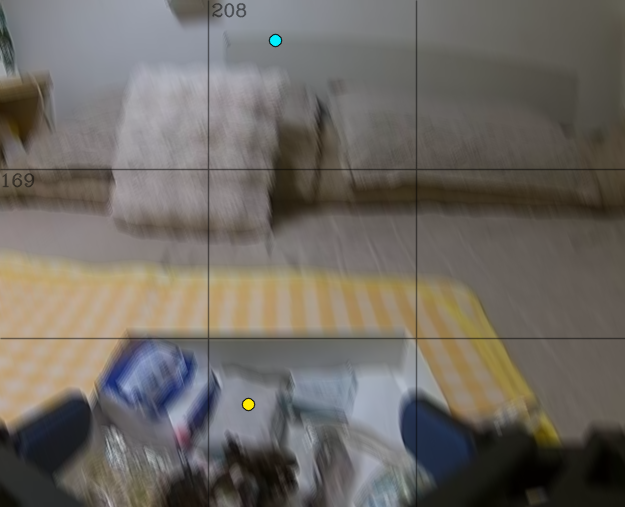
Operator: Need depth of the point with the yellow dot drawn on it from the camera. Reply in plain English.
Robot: Estimated at 0.437 m.
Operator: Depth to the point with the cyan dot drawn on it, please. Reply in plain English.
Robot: Depth: 1.323 m.
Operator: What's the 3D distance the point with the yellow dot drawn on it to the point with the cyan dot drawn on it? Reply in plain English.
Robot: About 1.177 m apart.
